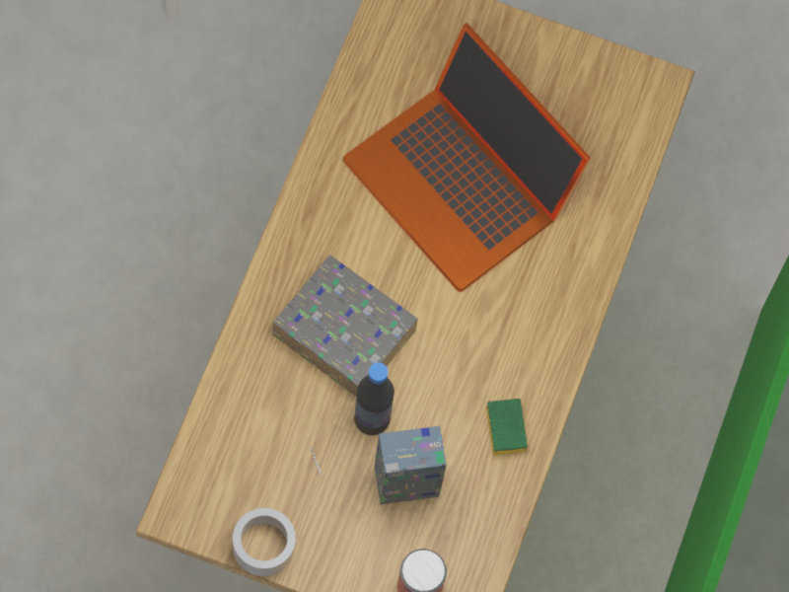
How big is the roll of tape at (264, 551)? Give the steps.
Actual span ≈ 10.8 cm
Opposite edges: (264, 508), (264, 575)
Span in the image = 575 - 508 = 67 px
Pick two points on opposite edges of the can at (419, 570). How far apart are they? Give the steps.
Actual span ≈ 7.3 cm
Opposite edges: (399, 570), (446, 570)
Span in the image = 446 - 399 = 47 px
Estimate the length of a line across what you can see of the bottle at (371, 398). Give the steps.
Actual span ≈ 5.9 cm
Opposite edges: (356, 397), (392, 401)
Span in the image = √((392 - 356)² + (401 - 397)²) = 36 px
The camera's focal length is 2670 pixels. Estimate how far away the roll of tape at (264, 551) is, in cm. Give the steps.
Distance from the camera = focal length × actual span / span in the image = 2670 × 10.8 / 67 = 430.4 cm
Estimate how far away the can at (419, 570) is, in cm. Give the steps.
Distance from the camera = focal length × actual span / span in the image = 2670 × 7.3 / 47 = 414.7 cm
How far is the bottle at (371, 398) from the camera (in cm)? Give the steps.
Distance from the camera = focal length × actual span / span in the image = 2670 × 5.9 / 36 = 437.6 cm
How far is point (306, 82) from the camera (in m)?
5.665
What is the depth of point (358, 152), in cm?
459.5
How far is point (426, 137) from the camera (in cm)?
461.1
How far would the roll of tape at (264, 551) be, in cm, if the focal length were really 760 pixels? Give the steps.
Distance from the camera = focal length × actual span / span in the image = 760 × 10.8 / 67 = 122.5 cm
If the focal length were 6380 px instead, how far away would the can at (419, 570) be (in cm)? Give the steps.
Distance from the camera = focal length × actual span / span in the image = 6380 × 7.3 / 47 = 990.9 cm
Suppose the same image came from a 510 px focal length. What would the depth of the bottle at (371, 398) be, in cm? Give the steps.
Distance from the camera = focal length × actual span / span in the image = 510 × 5.9 / 36 = 83.6 cm
